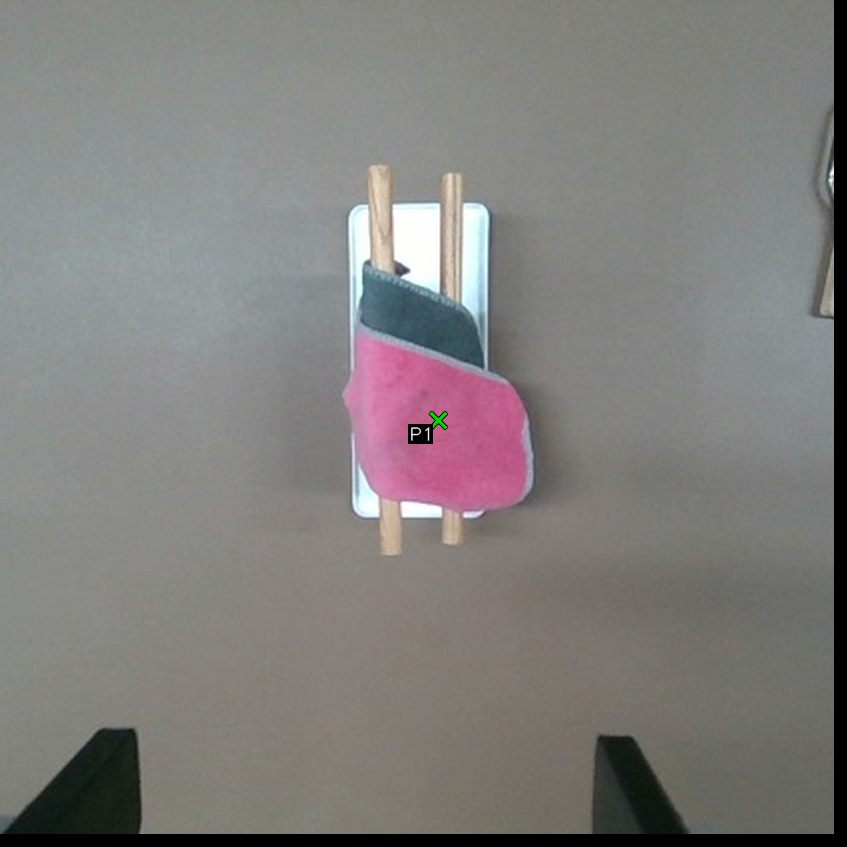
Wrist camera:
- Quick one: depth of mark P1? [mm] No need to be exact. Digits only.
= 497
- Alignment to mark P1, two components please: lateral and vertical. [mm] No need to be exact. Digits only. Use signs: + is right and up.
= (+23, +75)
